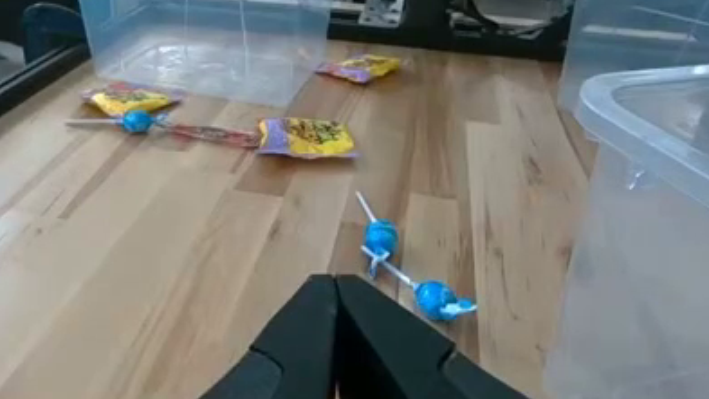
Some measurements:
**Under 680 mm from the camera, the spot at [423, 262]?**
Yep

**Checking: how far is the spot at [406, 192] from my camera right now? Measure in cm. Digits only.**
43.7

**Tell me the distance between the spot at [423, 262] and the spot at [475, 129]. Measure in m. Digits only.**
0.208

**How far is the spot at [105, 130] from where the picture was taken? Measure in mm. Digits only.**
478

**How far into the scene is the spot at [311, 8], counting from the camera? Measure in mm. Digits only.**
537

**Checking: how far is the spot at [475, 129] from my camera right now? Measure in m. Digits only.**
0.539

